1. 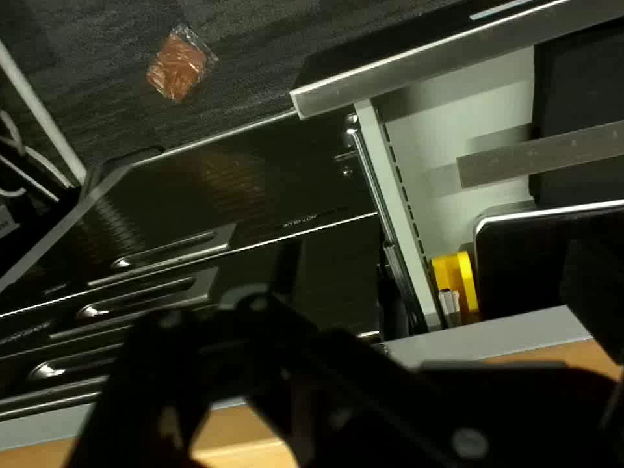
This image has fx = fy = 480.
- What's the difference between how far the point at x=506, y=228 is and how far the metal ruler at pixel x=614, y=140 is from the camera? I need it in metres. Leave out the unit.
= 0.059
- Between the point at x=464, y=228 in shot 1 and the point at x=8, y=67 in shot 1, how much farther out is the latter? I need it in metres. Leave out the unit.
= 0.690
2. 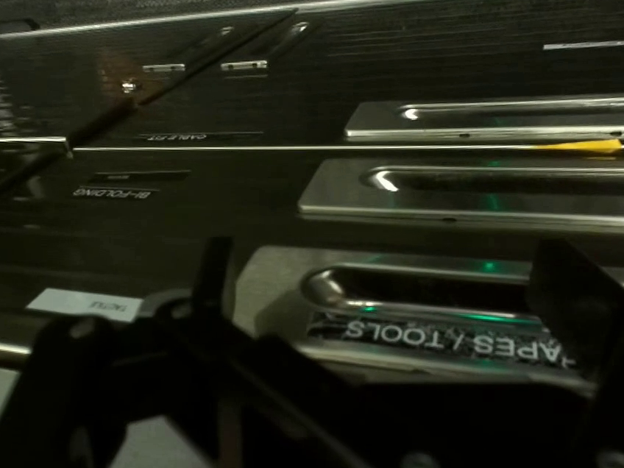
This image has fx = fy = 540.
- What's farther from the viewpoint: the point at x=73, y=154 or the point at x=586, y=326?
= point at x=73, y=154
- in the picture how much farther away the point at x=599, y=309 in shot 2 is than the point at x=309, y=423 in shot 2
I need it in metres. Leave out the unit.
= 0.054
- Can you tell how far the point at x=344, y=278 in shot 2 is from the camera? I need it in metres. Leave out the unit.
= 0.195
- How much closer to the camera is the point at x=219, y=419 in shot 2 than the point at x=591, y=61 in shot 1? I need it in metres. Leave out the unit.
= 0.187
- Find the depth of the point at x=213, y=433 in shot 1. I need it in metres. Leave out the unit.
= 0.364
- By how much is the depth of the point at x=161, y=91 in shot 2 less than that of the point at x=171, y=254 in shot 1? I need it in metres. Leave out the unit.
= 0.174
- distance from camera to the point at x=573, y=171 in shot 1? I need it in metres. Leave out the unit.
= 0.326
